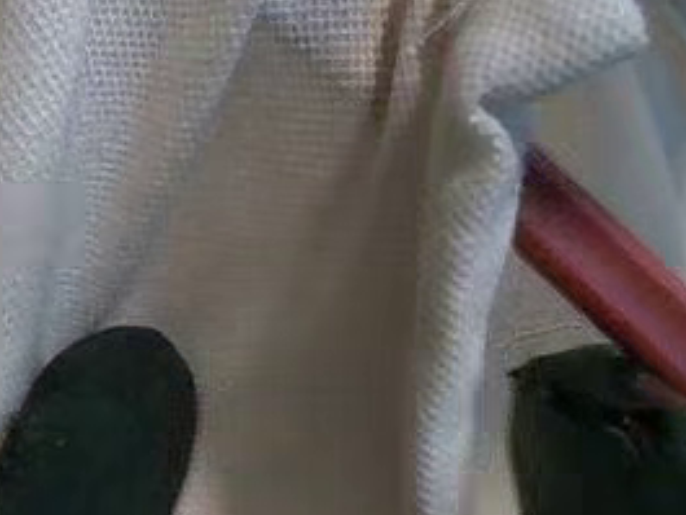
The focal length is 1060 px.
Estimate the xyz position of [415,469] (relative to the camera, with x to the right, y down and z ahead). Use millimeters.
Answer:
(6, 19, 94)

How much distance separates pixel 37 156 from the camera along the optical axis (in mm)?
88

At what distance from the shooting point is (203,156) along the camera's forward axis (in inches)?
3.83

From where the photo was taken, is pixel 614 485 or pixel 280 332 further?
pixel 280 332

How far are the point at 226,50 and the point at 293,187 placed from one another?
0.53 inches

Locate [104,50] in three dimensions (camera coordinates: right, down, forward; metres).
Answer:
(-0.021, -0.018, 0.092)

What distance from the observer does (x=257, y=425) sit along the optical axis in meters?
0.11

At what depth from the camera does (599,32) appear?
7.7cm

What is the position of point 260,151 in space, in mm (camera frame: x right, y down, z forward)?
(-8, -10, 96)

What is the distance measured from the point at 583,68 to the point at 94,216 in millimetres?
44

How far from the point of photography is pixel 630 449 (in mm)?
79

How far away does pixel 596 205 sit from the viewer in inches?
3.68

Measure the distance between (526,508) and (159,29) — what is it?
0.181 ft

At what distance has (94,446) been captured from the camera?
8.0cm

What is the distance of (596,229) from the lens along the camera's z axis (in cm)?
9.2

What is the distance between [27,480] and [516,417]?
4.5cm

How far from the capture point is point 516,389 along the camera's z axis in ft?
0.31

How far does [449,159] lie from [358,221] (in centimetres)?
1.4
